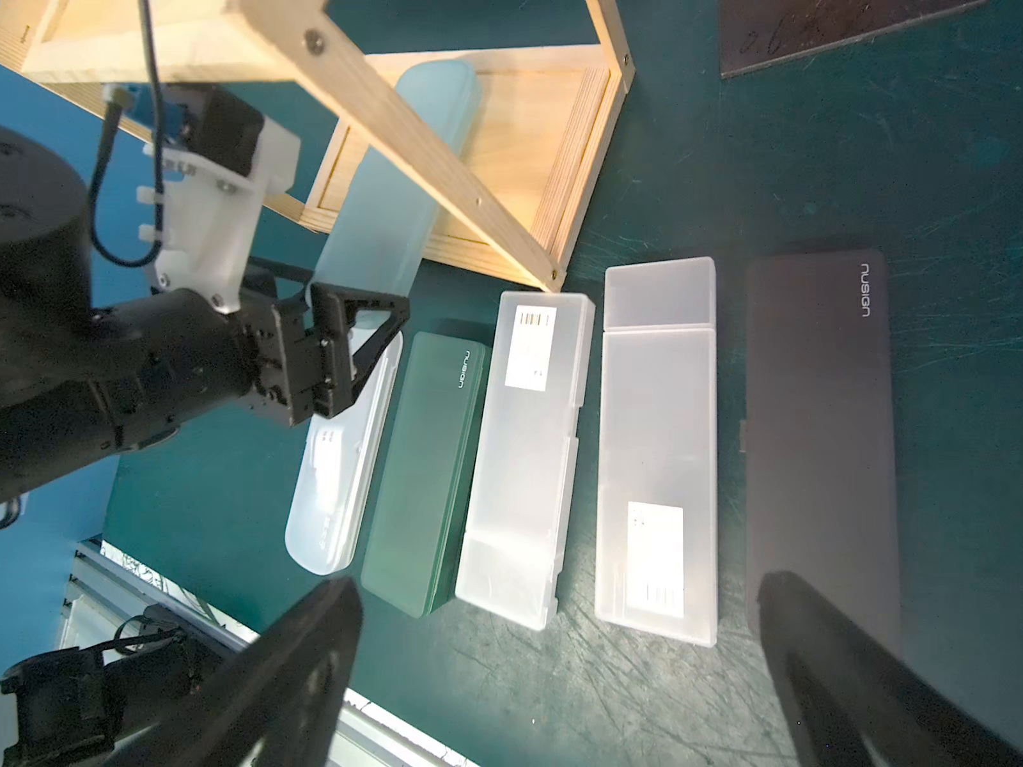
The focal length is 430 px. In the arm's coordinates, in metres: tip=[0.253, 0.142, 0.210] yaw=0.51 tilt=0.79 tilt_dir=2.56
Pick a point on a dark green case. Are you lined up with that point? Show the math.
Dark green case: at (411, 560)
Spot straight below the gripper: (679, 525)
Gap right in the picture ≈ -0.203 m
Gap up in the picture ≈ -0.034 m
Picture right, in the arm's axes = (cos(yaw), sin(yaw)) = (cos(0.51), sin(0.51)) = (0.873, 0.488)
Picture up, in the arm's axes = (-sin(yaw), cos(yaw)) = (-0.488, 0.873)
Move = gap right × picture right + gap up × picture up = -0.203 × (0.873, 0.488) + (-0.034) × (-0.488, 0.873) = (-0.161, -0.129) m
Goal = tip + move = (0.253, 0.142) + (-0.161, -0.129) = (0.092, 0.013) m
Distance to move = √((-0.161)² + (-0.129)²) = 0.206 m
Lined up (within 0.02 m)? 0.206 ≥ 0.02, so no
